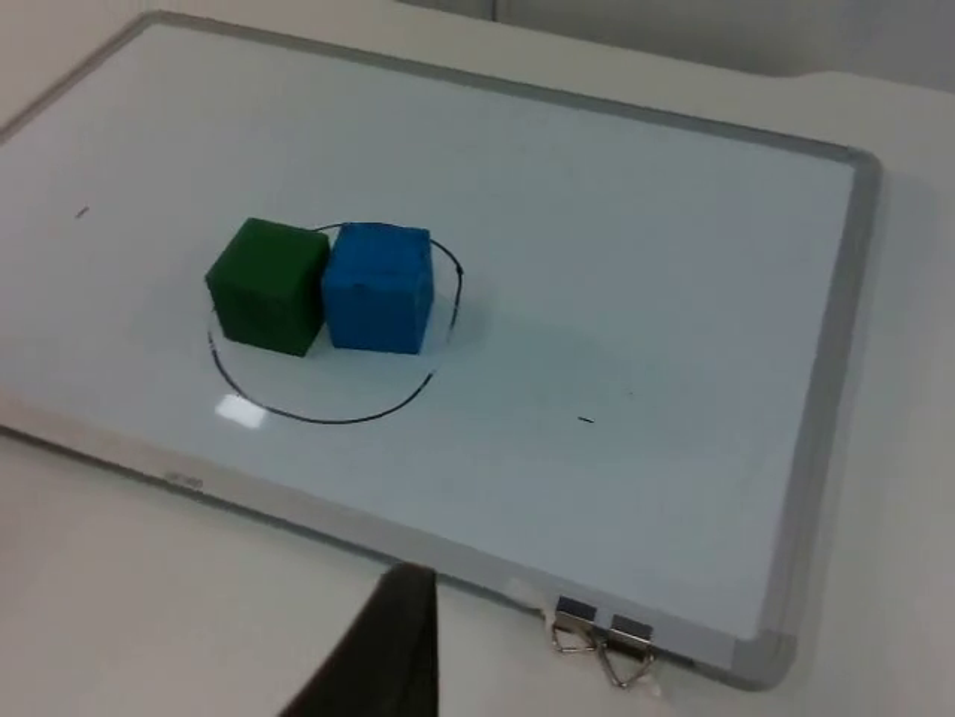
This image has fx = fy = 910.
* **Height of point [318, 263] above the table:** 4.9 cm.
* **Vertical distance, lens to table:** 37.7 cm.
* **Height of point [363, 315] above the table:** 3.4 cm.
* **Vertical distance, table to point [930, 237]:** 0.0 cm.
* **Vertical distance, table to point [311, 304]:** 3.2 cm.
